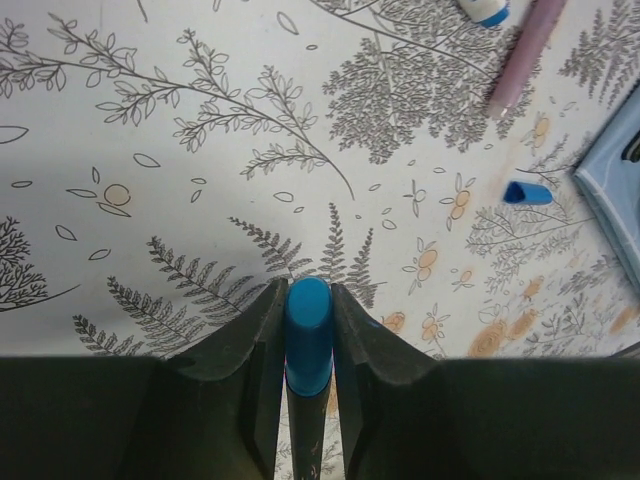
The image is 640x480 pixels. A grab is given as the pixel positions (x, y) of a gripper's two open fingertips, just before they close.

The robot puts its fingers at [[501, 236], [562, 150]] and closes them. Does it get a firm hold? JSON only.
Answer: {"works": true}

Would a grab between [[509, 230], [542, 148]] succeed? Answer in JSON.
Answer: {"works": true}

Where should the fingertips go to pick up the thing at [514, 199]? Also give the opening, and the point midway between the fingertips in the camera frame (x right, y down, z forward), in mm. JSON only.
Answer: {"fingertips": [[485, 190], [559, 193]], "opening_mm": 75, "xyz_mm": [124, -30, 226]}

